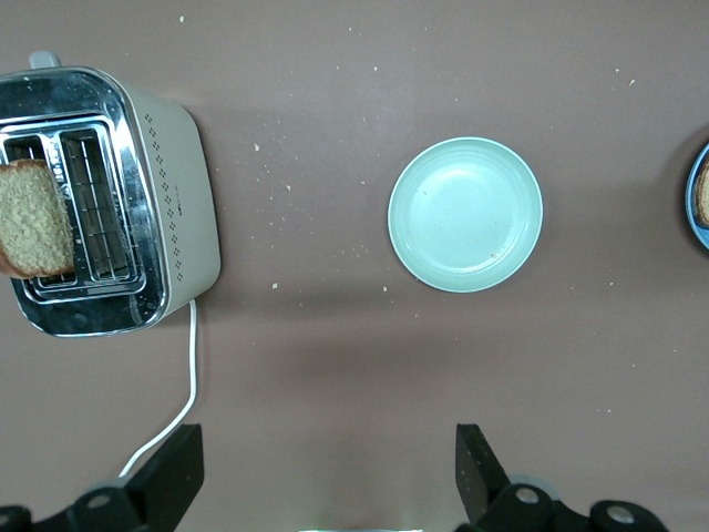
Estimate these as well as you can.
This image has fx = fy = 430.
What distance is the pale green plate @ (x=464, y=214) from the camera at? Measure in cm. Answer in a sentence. The pale green plate @ (x=464, y=214) sits about 56.7 cm away.
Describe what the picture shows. A top-down view shows a toaster with a slice of bread on it, an empty pale turquoise plate, part of a blue dish with bread at the right edge, and black gripper parts at the bottom, with white crumbs scattered around.
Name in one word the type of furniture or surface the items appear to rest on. Table
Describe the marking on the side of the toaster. The side has a line of small dark diamond-like motifs made of dots.
